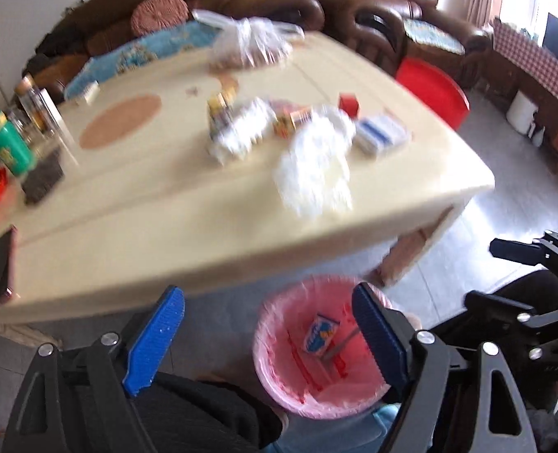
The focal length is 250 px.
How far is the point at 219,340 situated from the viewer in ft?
2.071

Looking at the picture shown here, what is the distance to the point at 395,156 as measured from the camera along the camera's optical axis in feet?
1.093

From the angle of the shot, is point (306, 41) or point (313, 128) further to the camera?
point (306, 41)

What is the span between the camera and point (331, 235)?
27.4 centimetres

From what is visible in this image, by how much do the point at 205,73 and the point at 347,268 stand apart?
666mm

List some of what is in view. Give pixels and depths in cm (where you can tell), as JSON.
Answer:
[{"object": "clear bag", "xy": [253, 41]}, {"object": "pink liner", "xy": [281, 385]}, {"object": "phone", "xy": [3, 266]}, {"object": "green bottle", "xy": [10, 145]}, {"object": "red stool", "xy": [429, 89], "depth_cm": 53.3}, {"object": "cream table", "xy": [155, 220], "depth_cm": 28.3}]

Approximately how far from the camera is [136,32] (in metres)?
0.978

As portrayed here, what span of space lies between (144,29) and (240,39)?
1.126 metres

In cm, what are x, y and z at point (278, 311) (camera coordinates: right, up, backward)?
(-0.1, -15.0, -43.1)

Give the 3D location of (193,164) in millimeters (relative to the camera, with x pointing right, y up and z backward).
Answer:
(-120, 86, -332)

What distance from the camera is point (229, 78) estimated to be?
484mm

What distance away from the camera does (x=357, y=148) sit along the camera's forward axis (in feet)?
1.120

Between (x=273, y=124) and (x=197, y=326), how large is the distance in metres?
0.576

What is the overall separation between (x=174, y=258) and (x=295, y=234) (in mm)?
134

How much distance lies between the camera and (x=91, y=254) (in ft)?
0.847

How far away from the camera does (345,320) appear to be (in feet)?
1.725

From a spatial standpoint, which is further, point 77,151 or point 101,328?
point 101,328

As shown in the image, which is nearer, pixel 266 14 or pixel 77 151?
pixel 77 151
